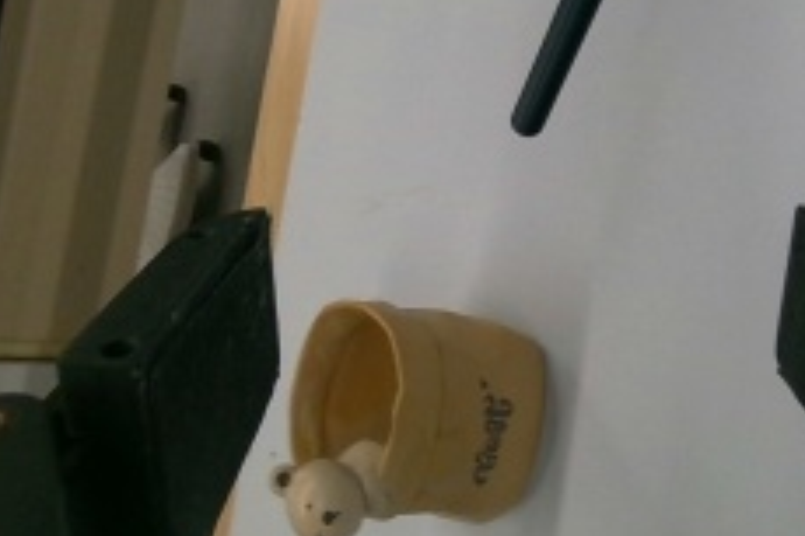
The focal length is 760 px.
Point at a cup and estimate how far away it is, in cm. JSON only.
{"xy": [418, 411], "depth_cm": 25.5}
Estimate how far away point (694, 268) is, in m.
0.262
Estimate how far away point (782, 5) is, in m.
0.251
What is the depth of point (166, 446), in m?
0.070
